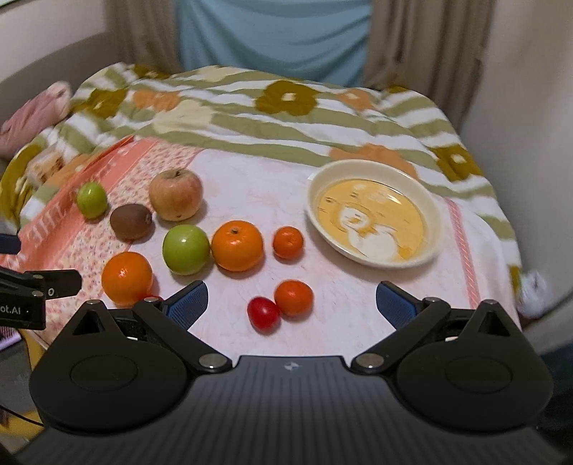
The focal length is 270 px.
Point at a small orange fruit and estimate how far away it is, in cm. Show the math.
Location: (293, 298)
Opposite edges: (274, 299), (313, 299)
Apparent span = 313 - 274 = 39 px
True span ≈ 3.9 cm
Distance from the camera = focal length * true span / apparent span = 270 * 3.9 / 39 = 27.0 cm
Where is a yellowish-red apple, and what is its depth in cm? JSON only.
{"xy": [175, 194], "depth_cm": 29.9}
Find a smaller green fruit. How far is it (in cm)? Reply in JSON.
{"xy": [92, 199], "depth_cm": 30.4}
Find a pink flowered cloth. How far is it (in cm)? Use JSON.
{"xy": [107, 228], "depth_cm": 31.7}
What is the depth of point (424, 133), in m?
0.961
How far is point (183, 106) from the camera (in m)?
0.942
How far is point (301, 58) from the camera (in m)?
1.337
